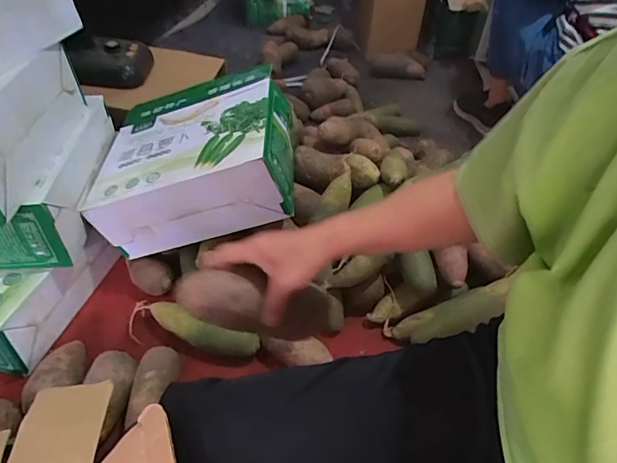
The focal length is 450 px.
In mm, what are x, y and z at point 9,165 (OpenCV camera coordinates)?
(-432, -96, 655)

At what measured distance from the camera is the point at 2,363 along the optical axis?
0.745m

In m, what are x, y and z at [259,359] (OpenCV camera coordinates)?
(-0.087, 0.227, 0.806)

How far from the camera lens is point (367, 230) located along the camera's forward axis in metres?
0.461

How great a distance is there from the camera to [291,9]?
201.6cm

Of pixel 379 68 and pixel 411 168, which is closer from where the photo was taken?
pixel 411 168

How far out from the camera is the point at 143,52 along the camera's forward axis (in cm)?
122.6

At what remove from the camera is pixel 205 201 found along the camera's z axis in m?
0.788

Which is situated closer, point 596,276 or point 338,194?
point 596,276

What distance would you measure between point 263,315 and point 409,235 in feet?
0.580

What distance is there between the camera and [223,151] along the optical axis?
781 mm

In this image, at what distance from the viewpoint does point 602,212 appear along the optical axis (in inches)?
9.38

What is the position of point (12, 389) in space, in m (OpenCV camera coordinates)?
(-0.503, 0.268, 0.769)

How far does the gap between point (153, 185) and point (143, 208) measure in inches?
2.01

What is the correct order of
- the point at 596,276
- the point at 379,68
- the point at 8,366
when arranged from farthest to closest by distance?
the point at 379,68 > the point at 8,366 > the point at 596,276

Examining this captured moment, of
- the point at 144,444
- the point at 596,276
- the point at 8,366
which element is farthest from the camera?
the point at 8,366

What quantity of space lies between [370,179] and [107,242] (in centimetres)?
53.3

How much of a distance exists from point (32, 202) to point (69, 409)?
1.419 ft

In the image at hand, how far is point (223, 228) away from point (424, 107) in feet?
3.696

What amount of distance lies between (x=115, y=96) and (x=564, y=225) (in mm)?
1107

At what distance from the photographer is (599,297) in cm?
22.6

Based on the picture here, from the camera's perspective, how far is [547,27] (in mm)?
1053

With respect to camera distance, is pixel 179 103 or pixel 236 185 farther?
pixel 179 103
